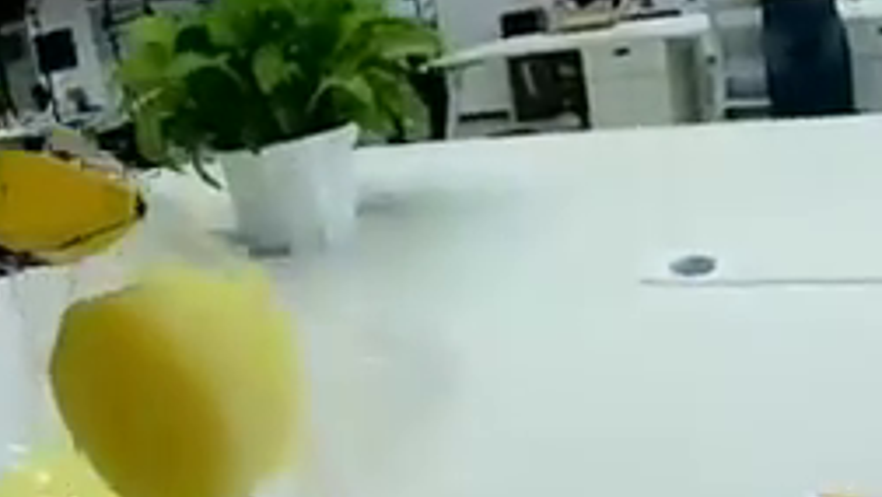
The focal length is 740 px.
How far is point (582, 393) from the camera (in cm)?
42.2
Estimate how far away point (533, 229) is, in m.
0.739
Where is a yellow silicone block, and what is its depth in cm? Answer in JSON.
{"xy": [169, 365], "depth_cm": 17.7}
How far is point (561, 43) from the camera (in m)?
3.272
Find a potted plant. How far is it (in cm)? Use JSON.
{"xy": [295, 64], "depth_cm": 75.6}
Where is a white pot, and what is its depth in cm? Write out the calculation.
Pixel: (295, 190)
Edge pixels: (235, 211), (355, 182)
Size in the image = √((355 - 235)² + (211 - 182)²) = 123 px
Real size ≈ 14.0 cm
Depth = focal length · real size / size in the image = 740 · 14.0 / 123 = 84.2 cm
